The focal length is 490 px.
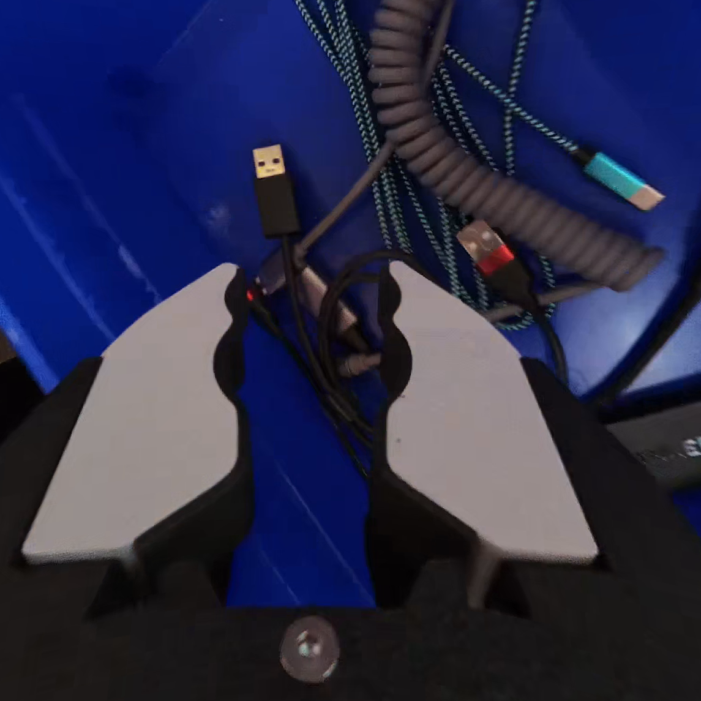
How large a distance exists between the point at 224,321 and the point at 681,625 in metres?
0.08

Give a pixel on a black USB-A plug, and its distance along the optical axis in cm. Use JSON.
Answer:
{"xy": [275, 192], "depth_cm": 19.0}

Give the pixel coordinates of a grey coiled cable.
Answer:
(405,98)

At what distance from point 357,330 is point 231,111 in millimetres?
107

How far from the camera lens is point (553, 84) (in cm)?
16.1

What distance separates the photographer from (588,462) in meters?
0.08

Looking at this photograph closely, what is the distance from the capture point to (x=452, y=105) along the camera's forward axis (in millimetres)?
166

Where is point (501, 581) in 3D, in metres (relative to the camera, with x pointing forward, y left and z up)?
(0.067, -0.019, -0.028)

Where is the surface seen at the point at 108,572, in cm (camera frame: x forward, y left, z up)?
(6.0, 3.0, -2.6)

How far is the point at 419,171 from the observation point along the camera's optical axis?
156 mm

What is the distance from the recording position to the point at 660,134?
0.16 meters

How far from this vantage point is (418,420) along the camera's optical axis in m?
0.08

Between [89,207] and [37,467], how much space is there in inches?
5.36

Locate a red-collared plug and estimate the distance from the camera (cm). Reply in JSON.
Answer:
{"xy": [487, 246], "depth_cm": 17.0}

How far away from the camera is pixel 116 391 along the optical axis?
0.272ft

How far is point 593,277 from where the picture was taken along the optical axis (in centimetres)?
15.8

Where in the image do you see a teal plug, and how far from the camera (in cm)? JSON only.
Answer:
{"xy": [617, 179], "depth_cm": 15.8}
